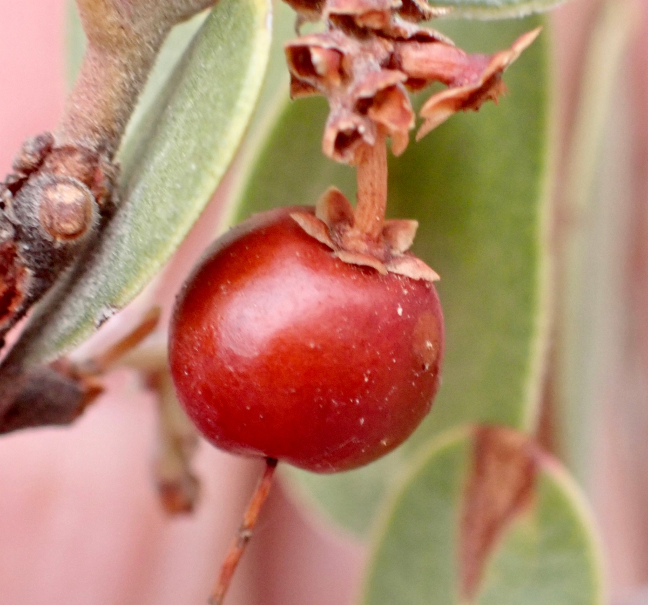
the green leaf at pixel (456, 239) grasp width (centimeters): 1.3
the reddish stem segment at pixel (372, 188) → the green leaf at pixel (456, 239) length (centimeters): 1.5
